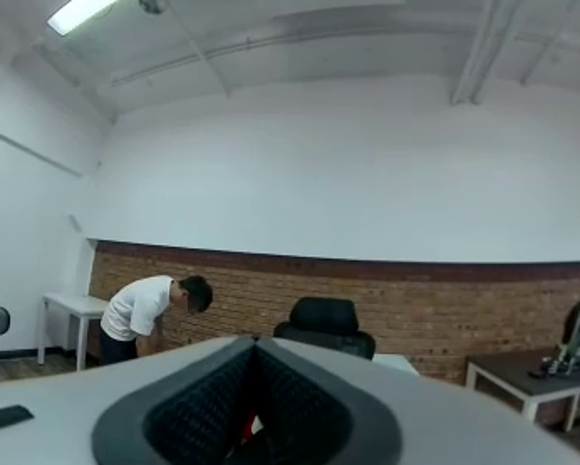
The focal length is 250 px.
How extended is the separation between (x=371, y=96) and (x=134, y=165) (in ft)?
8.020

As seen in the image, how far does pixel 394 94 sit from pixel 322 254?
4.831ft

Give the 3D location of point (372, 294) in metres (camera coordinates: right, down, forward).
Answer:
(0.606, 0.451, 1.817)

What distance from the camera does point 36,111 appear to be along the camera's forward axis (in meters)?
1.631

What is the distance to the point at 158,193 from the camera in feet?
7.302

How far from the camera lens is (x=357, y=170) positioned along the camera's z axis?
1.890 metres

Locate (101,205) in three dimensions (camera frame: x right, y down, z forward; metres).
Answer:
(-2.104, -0.284, 2.374)

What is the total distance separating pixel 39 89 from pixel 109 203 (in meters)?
1.471

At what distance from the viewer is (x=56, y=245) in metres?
2.014

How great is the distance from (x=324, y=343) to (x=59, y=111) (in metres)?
3.262

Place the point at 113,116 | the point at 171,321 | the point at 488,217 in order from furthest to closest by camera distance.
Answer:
the point at 113,116 → the point at 171,321 → the point at 488,217

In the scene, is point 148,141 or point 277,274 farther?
point 148,141

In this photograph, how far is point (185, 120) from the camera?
233.9cm

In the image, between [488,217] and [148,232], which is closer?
[488,217]

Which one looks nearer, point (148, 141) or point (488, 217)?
point (488, 217)

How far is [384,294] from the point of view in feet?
5.910

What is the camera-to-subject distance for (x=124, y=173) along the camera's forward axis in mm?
2377

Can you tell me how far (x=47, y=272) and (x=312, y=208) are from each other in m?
2.704

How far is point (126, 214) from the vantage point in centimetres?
226.2

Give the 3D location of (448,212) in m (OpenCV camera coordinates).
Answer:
(1.137, -0.132, 1.700)

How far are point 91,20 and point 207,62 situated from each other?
1168 mm

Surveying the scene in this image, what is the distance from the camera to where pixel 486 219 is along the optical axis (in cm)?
163.3

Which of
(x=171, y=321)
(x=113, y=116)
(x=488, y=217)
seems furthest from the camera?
(x=113, y=116)
